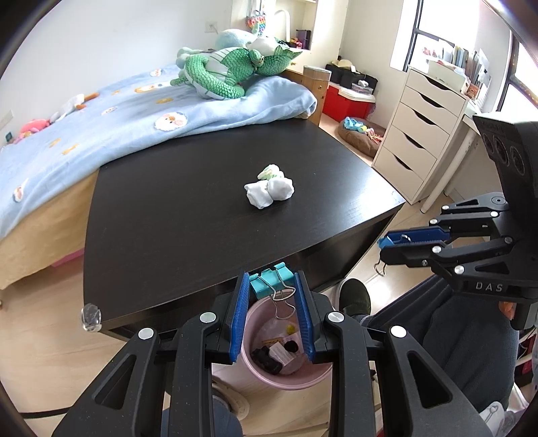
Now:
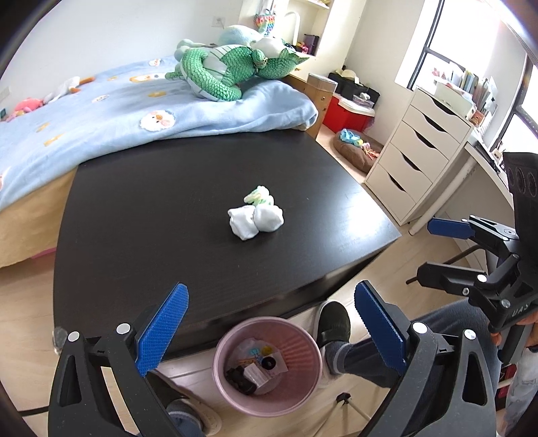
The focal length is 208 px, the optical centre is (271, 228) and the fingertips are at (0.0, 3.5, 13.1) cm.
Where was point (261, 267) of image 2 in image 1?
[277, 230]
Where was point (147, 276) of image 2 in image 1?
[176, 249]
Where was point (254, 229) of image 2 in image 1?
[269, 199]
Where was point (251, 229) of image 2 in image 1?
[266, 198]
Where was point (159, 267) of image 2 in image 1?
[186, 240]
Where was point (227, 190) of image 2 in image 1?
[242, 172]
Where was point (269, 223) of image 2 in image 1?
[281, 192]
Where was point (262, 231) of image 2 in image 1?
[276, 200]
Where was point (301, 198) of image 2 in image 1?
[309, 174]
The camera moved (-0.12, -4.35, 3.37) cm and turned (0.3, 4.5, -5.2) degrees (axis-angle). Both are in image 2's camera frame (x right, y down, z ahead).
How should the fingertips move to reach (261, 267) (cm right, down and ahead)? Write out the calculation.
Same point in image 1: (277, 230)
Lens distortion: small
Corrected for the turn = (277, 230) rotated by (-0.3, -4.5, 5.2) degrees = (260, 231)
Disparity in y = 231 - 267 = -36 px
Pixels from centre = 231 - 228 = 3 px
Depth = (focal length * move down - pixels from centre * move ahead) / disparity = (208 * (-4.35) - 3 * 3.37) / (-36) = (-904.8 - 10.11) / (-36) = -914.91 / (-36) = 25.4 cm
Right of the camera ~ -1.3 cm
Down from the camera ~ 4.9 cm
Offset = (right, down, depth) - fingertips = (-1.3, 4.9, 25.4) - (0.0, 3.5, 13.1) = (-1.3, 1.4, 12.3) cm
Between the fingers? no
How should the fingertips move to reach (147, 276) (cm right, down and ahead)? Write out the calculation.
Same point in image 1: (176, 249)
Lens distortion: too large to triangulate
Estimated depth ~ 21.2 cm
Right of the camera ~ -14.8 cm
Down from the camera ~ 5.8 cm
Offset = (right, down, depth) - fingertips = (-14.8, 5.8, 21.2) - (0.0, 3.5, 13.1) = (-14.8, 2.3, 8.1) cm
Between the fingers? no
